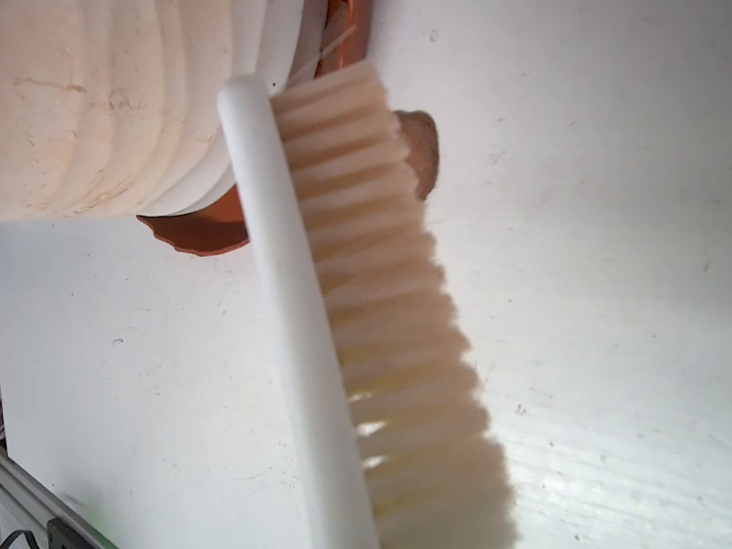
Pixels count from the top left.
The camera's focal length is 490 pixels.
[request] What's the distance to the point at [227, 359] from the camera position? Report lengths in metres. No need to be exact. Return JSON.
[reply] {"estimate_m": 0.30}
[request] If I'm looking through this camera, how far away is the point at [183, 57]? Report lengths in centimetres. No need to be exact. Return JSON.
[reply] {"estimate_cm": 16}
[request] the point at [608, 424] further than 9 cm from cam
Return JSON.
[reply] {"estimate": true}
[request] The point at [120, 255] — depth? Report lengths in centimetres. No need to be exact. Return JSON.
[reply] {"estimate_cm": 37}
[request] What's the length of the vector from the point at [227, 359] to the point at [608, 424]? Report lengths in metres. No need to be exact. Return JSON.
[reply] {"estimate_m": 0.21}
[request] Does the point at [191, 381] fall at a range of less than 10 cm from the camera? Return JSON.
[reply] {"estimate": false}
